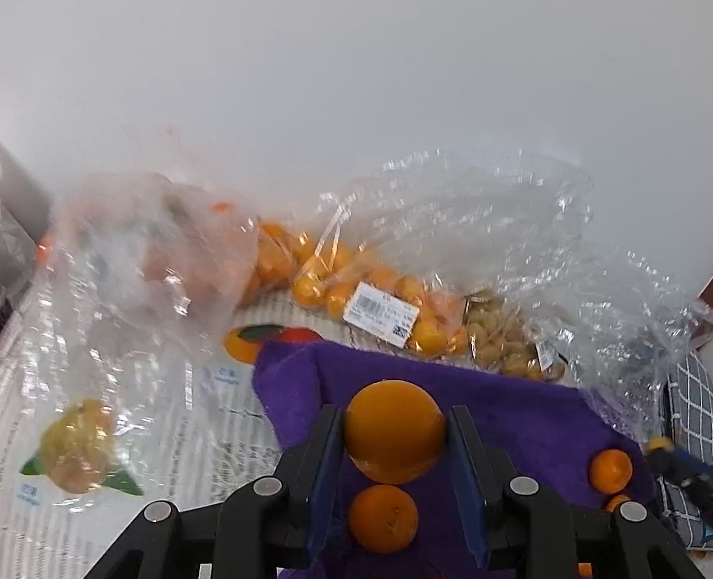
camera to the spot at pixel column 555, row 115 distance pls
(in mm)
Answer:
326mm
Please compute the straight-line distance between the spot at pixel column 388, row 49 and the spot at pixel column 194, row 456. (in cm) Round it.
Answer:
36cm
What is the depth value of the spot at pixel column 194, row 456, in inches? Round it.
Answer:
8in
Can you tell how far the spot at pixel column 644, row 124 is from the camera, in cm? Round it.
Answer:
32cm
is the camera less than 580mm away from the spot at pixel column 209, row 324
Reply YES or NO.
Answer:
YES
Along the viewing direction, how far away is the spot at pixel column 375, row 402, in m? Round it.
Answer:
0.11m
